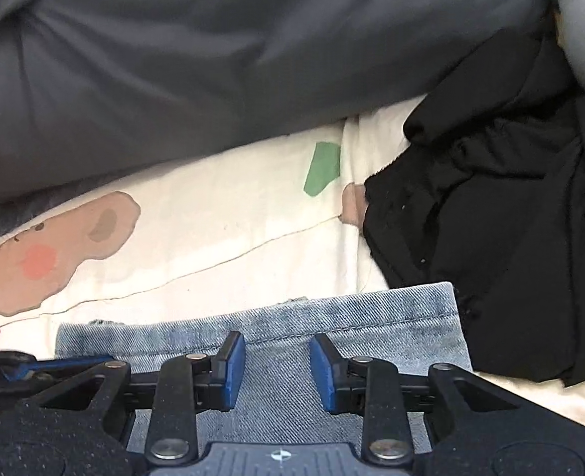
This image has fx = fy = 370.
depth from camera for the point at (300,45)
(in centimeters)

26.1 centimeters

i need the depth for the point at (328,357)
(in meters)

0.103 meters

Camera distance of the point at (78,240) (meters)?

0.297 meters

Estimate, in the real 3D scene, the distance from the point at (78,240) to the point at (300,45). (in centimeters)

25.4 centimeters

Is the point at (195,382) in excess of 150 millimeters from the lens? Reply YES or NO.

NO

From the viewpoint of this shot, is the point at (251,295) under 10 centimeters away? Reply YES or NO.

NO

